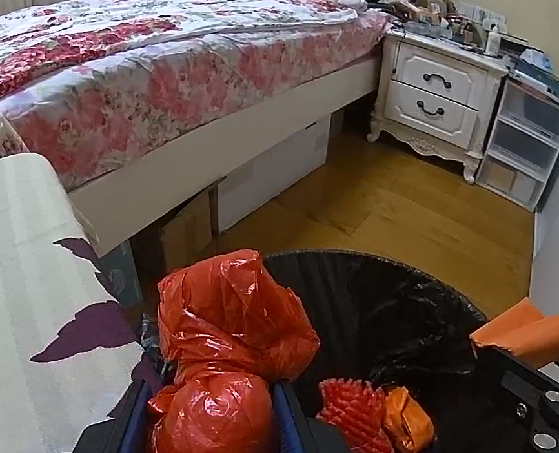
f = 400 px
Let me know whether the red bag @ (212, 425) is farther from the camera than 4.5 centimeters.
yep
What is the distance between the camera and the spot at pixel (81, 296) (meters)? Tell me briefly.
The z-distance from the camera to the spot at pixel (81, 296) is 0.171 meters.
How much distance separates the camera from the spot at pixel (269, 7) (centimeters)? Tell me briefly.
The spot at pixel (269, 7) appears at a camera distance of 113.3 centimeters.
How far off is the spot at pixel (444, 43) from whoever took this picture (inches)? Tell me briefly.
The camera is separated from the spot at pixel (444, 43) by 58.5 inches.
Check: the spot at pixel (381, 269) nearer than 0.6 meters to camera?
yep
